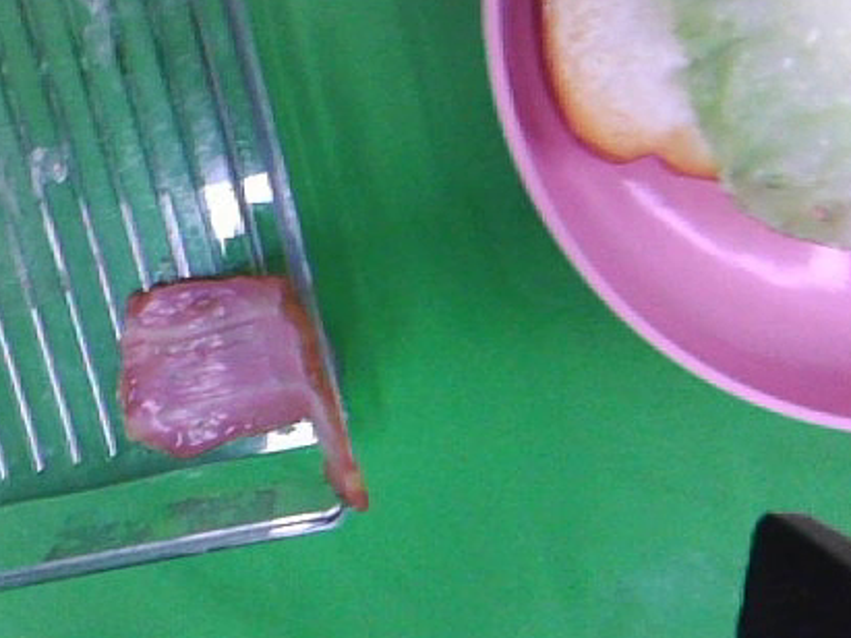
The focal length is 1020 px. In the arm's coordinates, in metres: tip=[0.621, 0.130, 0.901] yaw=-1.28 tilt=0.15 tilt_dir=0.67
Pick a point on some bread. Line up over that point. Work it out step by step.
Bread: at (613, 50)
Spot straight below the gripper: (353, 303)
Gap right in the picture ≈ 0.061 m
Gap up in the picture ≈ 0.068 m
Picture right, in the arm's axes = (cos(yaw), sin(yaw)) = (cos(-1.28), sin(-1.28)) = (0.287, -0.958)
Picture up, in the arm's axes = (-sin(yaw), cos(yaw)) = (0.958, 0.287)
Move = gap right × picture right + gap up × picture up = 0.061 × (0.287, -0.958) + 0.068 × (0.958, 0.287) = (0.083, -0.039) m
Target = tip + move = (0.621, 0.130) + (0.083, -0.039) = (0.704, 0.091) m
Distance to move = √(0.083² + (-0.039)²) = 0.092 m
Lined up already (within 0.02 m)? 0.092 ≥ 0.02, so no
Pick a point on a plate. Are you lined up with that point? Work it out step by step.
Plate: at (829, 338)
Spot straight below the gripper: (353, 303)
Gap right in the picture ≈ 0.124 m
Gap up in the picture ≈ -0.003 m
Picture right, in the arm's axes = (cos(yaw), sin(yaw)) = (cos(-1.28), sin(-1.28)) = (0.287, -0.958)
Picture up, in the arm's axes = (-sin(yaw), cos(yaw)) = (0.958, 0.287)
Move = gap right × picture right + gap up × picture up = 0.124 × (0.287, -0.958) + (-0.003) × (0.958, 0.287) = (0.033, -0.120) m
Target = tip + move = (0.621, 0.130) + (0.033, -0.120) = (0.654, 0.010) m
Distance to move = √(0.033² + (-0.120)²) = 0.124 m
Lined up (within 0.02 m)? 0.124 ≥ 0.02, so no
